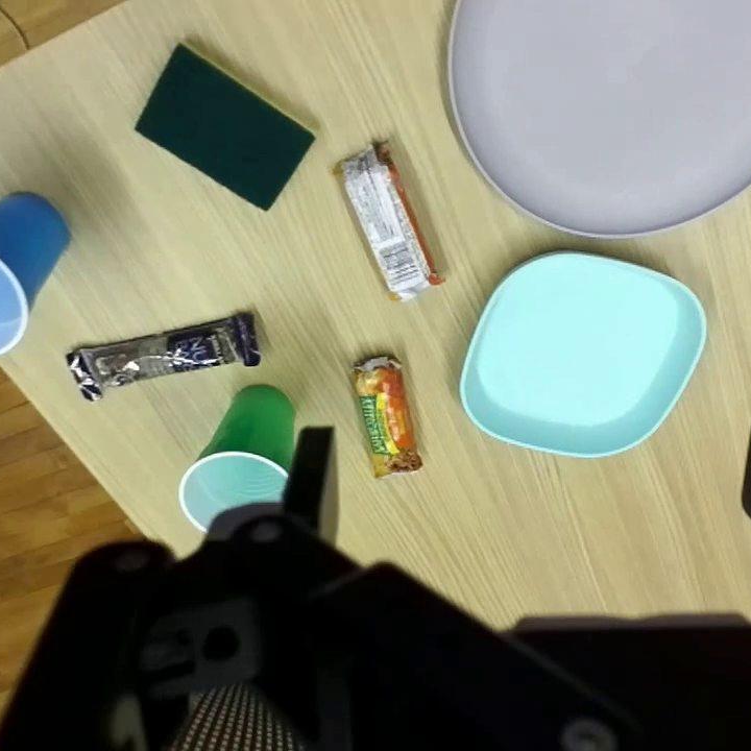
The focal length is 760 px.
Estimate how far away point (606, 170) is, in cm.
57.1
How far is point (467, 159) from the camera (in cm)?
56.9
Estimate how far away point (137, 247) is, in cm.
60.6
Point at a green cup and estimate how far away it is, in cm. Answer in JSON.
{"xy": [246, 437], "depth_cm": 58.8}
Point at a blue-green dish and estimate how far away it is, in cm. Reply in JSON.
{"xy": [583, 349], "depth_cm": 65.3}
